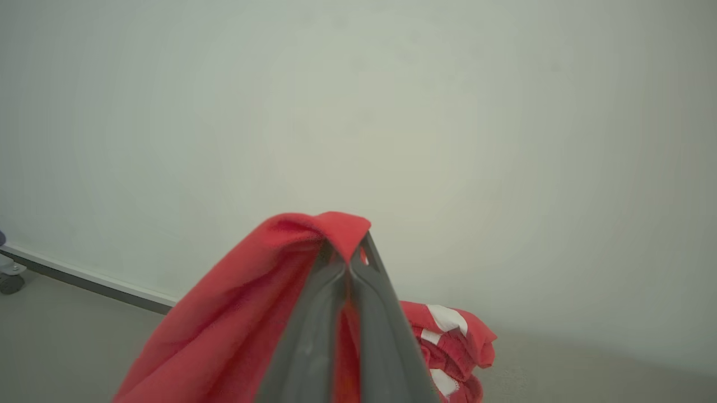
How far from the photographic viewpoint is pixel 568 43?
46.2 centimetres

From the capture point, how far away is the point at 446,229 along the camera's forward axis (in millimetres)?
613

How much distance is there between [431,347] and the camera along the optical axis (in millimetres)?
335

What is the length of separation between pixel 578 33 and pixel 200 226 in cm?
89.3

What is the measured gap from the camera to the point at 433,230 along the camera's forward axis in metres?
0.617

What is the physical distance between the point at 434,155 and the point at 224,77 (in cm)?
47.6

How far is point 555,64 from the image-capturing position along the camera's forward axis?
47.7cm

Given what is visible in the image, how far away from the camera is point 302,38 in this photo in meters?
0.524

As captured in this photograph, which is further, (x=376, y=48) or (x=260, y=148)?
(x=260, y=148)

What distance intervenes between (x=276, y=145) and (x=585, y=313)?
82.8 cm

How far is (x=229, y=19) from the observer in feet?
1.734

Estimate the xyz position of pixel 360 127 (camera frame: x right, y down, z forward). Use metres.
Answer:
(0.006, -0.205, 0.566)

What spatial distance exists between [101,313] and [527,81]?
3.786 feet

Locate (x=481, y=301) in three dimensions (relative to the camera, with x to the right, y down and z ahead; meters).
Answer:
(0.302, 0.186, 0.658)

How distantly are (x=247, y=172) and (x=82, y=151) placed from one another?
453 millimetres

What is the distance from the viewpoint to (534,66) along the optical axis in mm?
484

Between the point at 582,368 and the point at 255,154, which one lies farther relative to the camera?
the point at 255,154

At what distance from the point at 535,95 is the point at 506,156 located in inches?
4.76

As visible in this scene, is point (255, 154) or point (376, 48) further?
point (255, 154)

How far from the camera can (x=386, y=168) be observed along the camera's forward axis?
58.6 cm

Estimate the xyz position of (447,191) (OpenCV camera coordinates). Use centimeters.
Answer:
(19.4, -7.4, 58.6)
